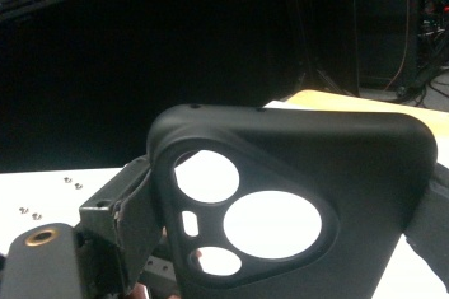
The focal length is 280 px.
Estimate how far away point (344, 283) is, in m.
0.091
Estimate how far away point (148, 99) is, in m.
0.997
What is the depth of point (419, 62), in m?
1.490
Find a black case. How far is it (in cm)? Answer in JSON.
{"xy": [347, 159], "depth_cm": 7.2}
